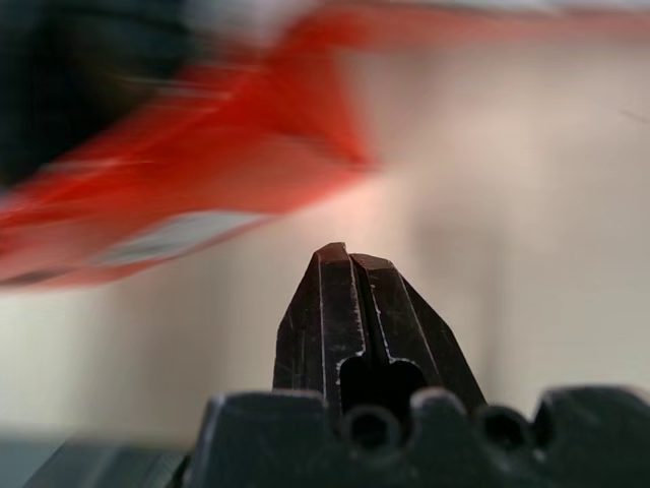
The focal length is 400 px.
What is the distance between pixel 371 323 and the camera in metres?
0.069

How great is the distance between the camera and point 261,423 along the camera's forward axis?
54 millimetres

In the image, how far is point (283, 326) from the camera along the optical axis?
7.2 centimetres

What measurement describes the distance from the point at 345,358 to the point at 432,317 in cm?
1.9

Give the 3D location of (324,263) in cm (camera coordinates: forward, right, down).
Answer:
(7.9, 0.1, 0.4)

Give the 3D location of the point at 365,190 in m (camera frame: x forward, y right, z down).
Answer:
(0.155, 0.017, -0.021)

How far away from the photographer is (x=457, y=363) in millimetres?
63

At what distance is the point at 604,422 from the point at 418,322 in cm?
2.8

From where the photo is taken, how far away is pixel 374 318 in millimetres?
69

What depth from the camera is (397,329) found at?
67 mm

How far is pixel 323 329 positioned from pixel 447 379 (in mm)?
21

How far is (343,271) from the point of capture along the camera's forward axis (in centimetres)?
7.7

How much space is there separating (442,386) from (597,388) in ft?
0.073

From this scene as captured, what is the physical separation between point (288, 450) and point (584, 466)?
0.124ft

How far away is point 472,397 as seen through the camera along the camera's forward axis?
2.34 inches

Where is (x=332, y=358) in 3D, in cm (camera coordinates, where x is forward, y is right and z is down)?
(6.1, 0.2, 1.7)

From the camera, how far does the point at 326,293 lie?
0.236 feet
